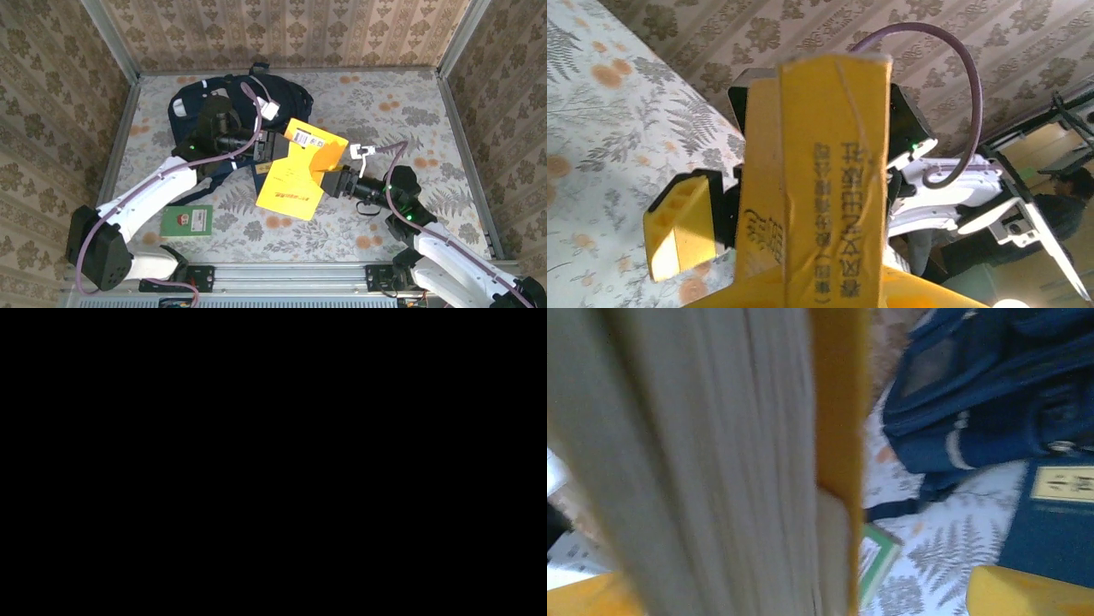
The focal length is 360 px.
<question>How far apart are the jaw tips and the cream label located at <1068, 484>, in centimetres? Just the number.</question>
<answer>29.1</answer>
